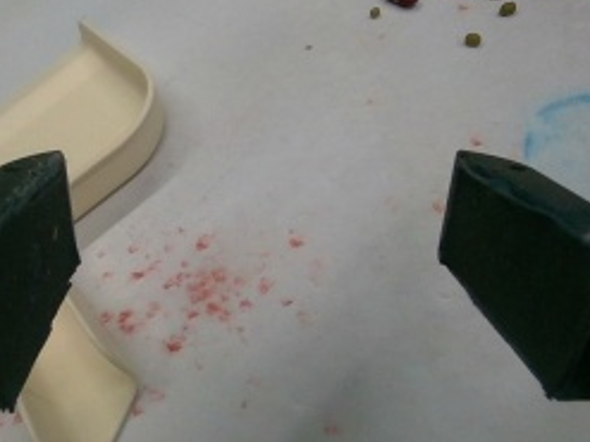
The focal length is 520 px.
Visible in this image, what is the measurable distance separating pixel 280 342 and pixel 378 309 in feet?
0.099

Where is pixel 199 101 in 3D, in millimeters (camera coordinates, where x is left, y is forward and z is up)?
(41, 219, 51)

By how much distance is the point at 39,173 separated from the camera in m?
0.089

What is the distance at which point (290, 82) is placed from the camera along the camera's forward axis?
0.215 metres

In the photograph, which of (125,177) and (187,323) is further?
(125,177)

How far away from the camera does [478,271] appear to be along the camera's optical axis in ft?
0.337

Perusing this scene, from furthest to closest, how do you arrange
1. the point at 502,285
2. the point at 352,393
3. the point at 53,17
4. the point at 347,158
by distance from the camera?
the point at 53,17, the point at 347,158, the point at 352,393, the point at 502,285

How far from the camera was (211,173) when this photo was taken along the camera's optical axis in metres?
0.195

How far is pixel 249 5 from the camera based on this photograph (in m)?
0.250

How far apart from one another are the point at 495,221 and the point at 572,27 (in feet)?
0.469

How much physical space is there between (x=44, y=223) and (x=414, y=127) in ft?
0.453

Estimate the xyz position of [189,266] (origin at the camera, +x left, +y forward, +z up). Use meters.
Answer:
(0.036, 0.173, -0.015)

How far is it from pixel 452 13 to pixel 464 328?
13.6 centimetres

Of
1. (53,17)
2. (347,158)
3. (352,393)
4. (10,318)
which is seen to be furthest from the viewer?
(53,17)

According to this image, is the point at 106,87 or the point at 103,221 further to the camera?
the point at 106,87

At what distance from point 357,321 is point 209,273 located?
51mm

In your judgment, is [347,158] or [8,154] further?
[8,154]

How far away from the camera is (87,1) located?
0.286 m

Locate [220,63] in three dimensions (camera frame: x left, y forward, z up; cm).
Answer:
(3.4, 23.1, 7.1)

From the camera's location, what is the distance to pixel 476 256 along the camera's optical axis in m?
0.103

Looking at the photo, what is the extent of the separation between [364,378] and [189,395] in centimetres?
5.0

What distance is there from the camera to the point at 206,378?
0.151 meters

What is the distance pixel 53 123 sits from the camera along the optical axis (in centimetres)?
22.7
